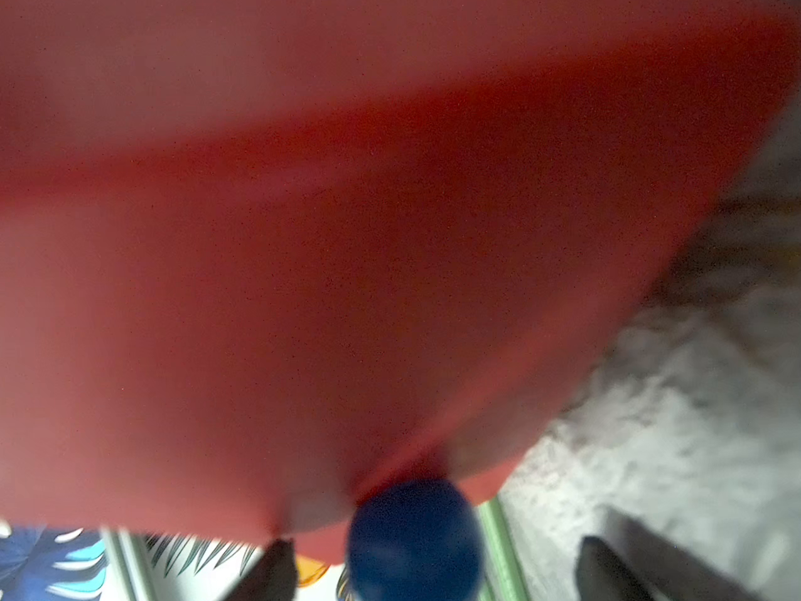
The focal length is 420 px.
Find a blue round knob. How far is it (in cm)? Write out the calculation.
Pixel: (429, 595)
Edges: (347, 565), (482, 558)
Apparent size = sqrt((482 - 347)**2 + (565 - 558)**2) = 135 px
Actual size ~ 2.6 cm
Depth = focal length * actual size / apparent size = 420 * 2.6 / 135 = 8.1 cm
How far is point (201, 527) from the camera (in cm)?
8.2
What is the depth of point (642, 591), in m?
0.077
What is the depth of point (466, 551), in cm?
8.0
